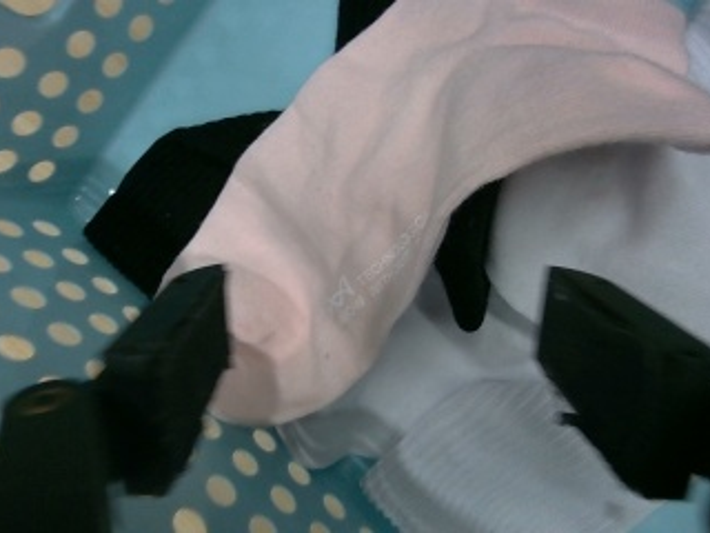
Prompt: i need the depth for the surface at [646, 218]
Answer in inches. A rough figure will do.
Response: 5 inches.

Prompt: i need the depth for the white sock located at [646, 256]
Answer in inches. A rough figure will do.
Response: 5 inches.

Prompt: i need the depth for the pink sock located at [393, 209]
Answer in inches. A rough figure will do.
Response: 5 inches.

Prompt: i need the depth for the surface at [371, 338]
Answer in inches. A rough figure will do.
Response: 5 inches.

Prompt: i need the depth for the surface at [682, 41]
Answer in inches. A rough figure will do.
Response: 5 inches.

Prompt: i need the depth for the surface at [380, 212]
Answer in inches. A rough figure will do.
Response: 5 inches.

Prompt: Where along the depth axis is the surface at [34, 205], counting from the camera? Answer in inches. A rough figure will do.
Response: 7 inches.

